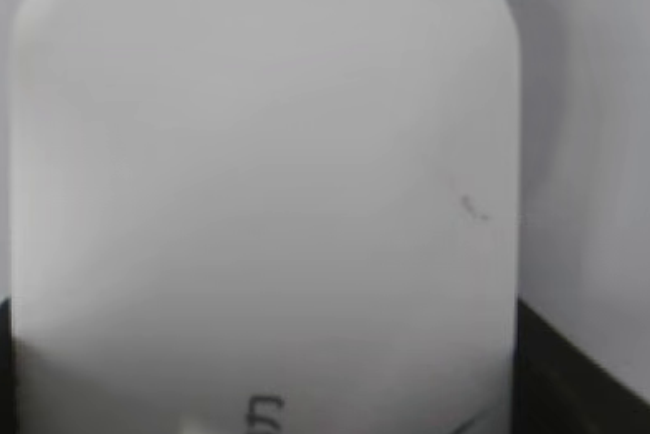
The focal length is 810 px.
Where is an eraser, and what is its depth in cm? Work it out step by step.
Pixel: (263, 234)
Opposite edges: (12, 265), (518, 265)
Span in the image = 518 - 12 = 506 px
True span ≈ 6.1 cm
Distance from the camera = focal length · true span / span in the image = 810 · 6.1 / 506 = 9.8 cm
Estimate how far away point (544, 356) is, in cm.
9.6
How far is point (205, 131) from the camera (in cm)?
9.8
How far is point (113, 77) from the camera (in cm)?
9.7
